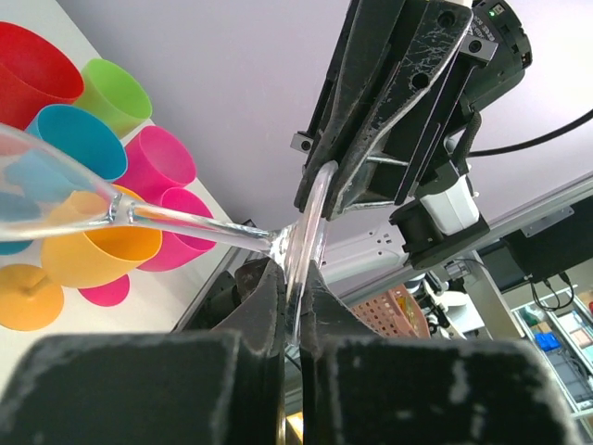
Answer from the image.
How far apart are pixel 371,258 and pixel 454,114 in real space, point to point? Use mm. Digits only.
286

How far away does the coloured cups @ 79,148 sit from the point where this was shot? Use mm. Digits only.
362

